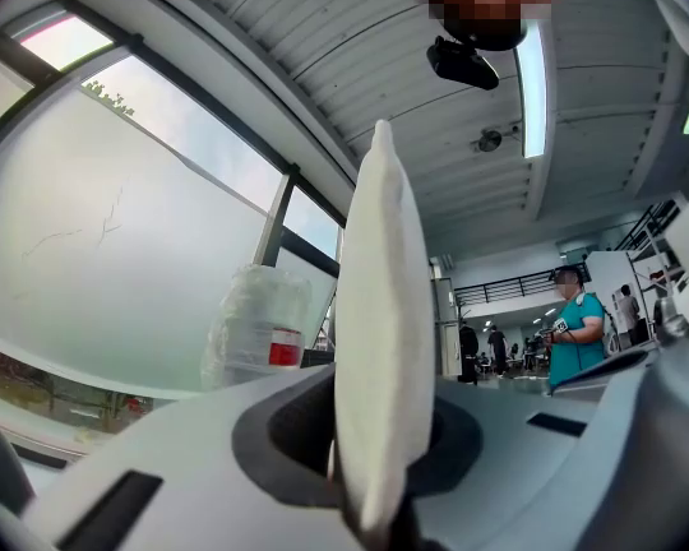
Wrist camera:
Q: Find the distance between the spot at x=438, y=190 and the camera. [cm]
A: I'd say 201.4 centimetres.
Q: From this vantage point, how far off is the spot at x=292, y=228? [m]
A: It's roughly 1.573 metres from the lens.
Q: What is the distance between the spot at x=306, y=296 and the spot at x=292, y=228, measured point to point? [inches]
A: Roughly 44.0 inches.
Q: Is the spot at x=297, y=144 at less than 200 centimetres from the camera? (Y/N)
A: Y.
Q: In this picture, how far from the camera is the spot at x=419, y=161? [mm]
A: Around 1700 millimetres.
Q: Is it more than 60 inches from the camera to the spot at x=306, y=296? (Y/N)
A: N.
